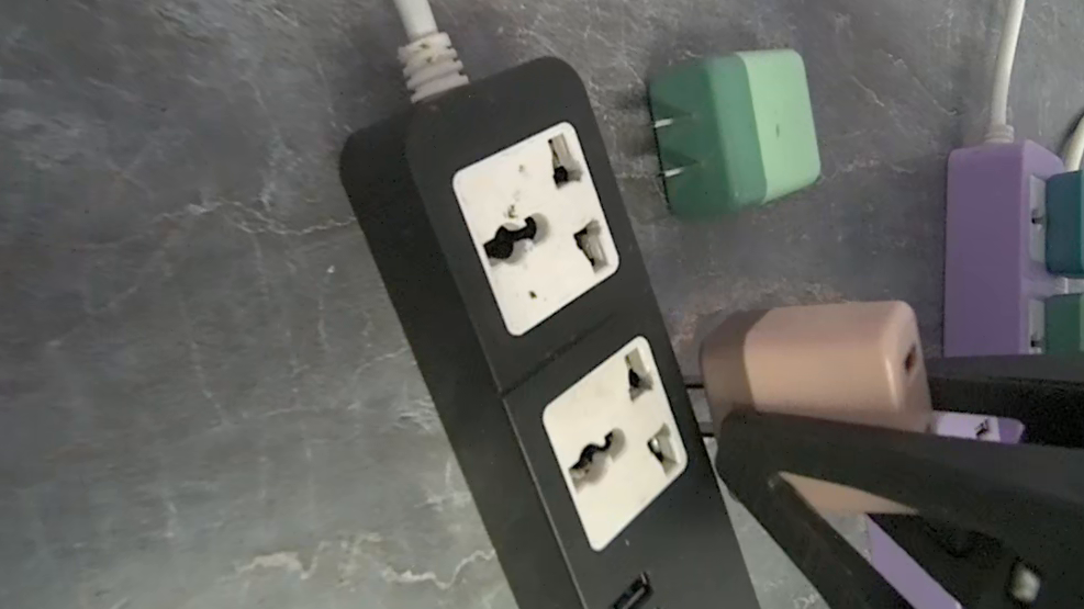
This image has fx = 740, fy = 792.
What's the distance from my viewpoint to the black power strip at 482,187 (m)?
0.151 m
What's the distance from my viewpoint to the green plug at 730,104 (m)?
0.205 m
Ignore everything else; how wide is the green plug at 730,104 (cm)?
5.0 cm
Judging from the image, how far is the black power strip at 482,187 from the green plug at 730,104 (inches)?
3.4 in
